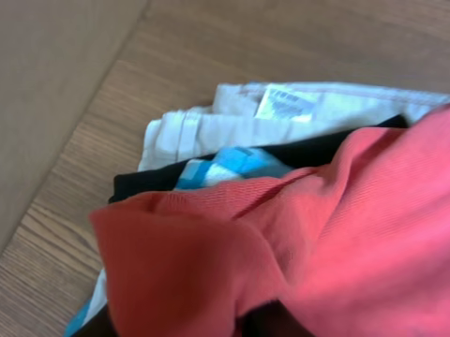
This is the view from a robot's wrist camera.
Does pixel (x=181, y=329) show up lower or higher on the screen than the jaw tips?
lower

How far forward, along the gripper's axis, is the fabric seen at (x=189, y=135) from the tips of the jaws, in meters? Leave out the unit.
0.155

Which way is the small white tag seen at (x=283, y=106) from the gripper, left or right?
right

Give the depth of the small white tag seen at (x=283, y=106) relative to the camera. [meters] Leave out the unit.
0.224

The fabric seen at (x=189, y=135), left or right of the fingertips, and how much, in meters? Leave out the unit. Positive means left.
0.006

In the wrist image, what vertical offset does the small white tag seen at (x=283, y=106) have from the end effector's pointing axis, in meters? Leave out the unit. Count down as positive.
-0.015

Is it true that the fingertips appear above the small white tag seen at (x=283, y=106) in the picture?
no

